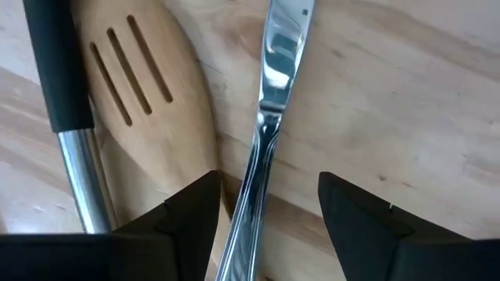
Prompt: Is the brown wooden slotted spatula at (144, 101) located up or down from the steel shank at (84, 181), as seen in the picture? Answer in JSON.
Response: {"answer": "up"}

Prompt: what move in the camera's directions, left/right, up/down and forward/back, gets the brown wooden slotted spatula at (144, 101) to where the silvery metal knife at (266, 133) is? (in mm) Roughly is fine. Count left and down and forward as positive. Answer in JSON.
Response: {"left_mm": -58, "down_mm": 16, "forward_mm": -6}

Prompt: Is the end effector positioned to the left of the steel shank at (84, 181)? Answer in JSON.
Response: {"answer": false}

